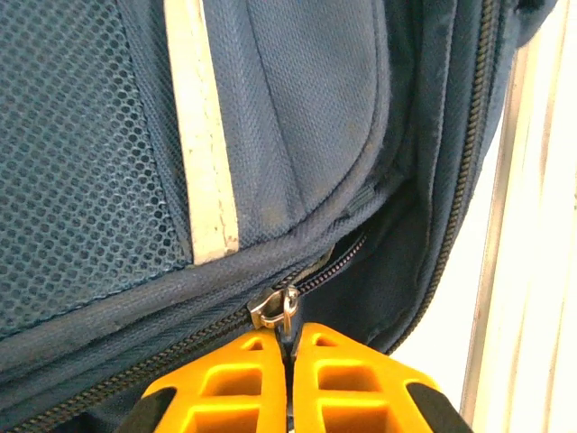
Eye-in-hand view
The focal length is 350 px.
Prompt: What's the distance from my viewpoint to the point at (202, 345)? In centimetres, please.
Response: 8.8

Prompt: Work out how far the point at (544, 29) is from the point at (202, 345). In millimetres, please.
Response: 271

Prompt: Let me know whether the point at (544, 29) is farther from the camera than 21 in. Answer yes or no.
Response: No.

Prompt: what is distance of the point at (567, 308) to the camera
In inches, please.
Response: 8.4

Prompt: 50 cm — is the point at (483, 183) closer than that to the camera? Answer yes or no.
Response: Yes.

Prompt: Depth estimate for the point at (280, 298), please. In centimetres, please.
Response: 8.9

